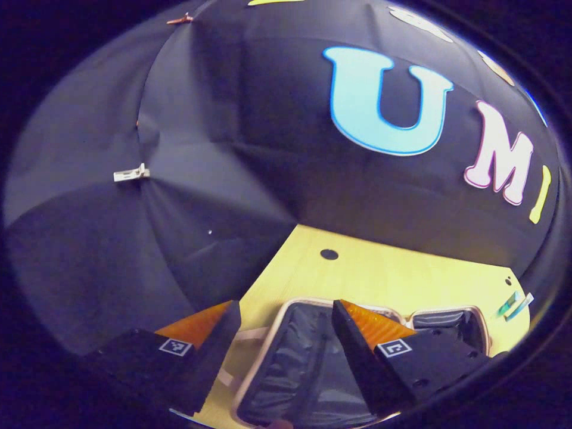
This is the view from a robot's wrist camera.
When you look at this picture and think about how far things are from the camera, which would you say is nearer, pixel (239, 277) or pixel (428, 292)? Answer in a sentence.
That's pixel (428, 292).
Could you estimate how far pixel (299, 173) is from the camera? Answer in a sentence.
It's 20.5 in away.
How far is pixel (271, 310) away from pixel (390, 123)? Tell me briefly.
Just about 20.6 in.
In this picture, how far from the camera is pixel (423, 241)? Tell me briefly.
About 20.5 in from the camera.
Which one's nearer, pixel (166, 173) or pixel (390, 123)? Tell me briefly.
Pixel (390, 123).
